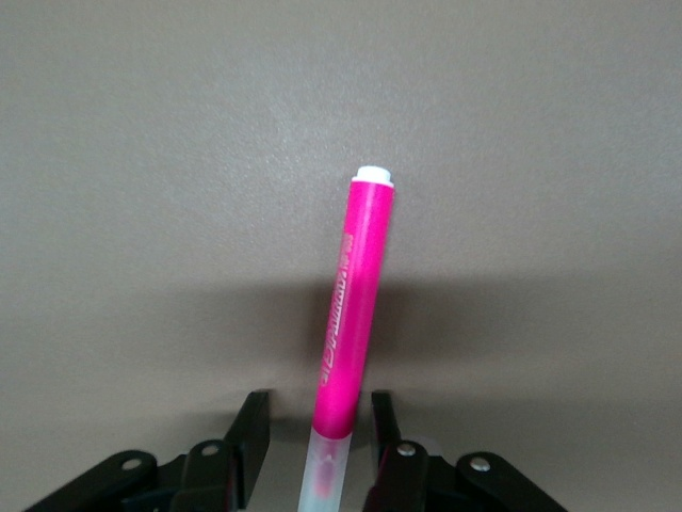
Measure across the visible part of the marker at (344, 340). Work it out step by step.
Physical size ≈ 1.5 cm
Edge pixels: (325, 337), (367, 344)
Apparent size = sqrt((367 - 325)^2 + (344 - 337)^2) = 43 px
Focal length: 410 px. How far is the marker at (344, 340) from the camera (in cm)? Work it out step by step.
Depth = focal length * physical size / apparent size = 410 * 1.5 / 43 = 14.3 cm
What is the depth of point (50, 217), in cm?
14.9
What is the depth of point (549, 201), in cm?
14.7
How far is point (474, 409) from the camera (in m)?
0.153
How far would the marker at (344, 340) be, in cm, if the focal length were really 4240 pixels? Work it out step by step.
Depth = focal length * physical size / apparent size = 4240 * 1.5 / 43 = 147.9 cm
